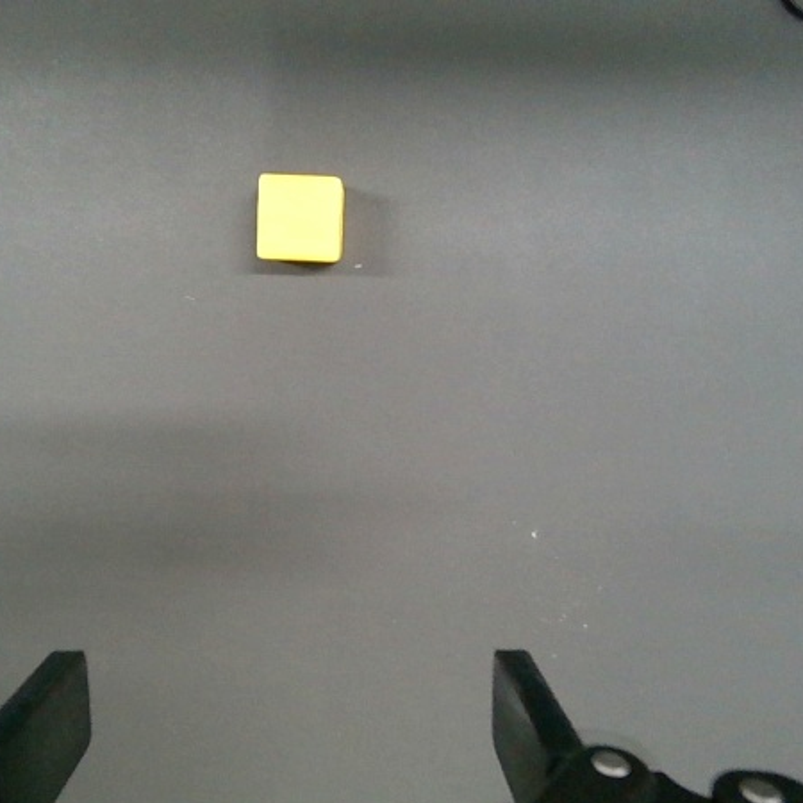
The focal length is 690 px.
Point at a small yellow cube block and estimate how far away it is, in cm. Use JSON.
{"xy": [300, 206], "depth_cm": 41.5}
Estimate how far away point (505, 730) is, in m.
0.140
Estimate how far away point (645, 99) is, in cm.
43.4
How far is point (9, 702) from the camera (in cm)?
12.8
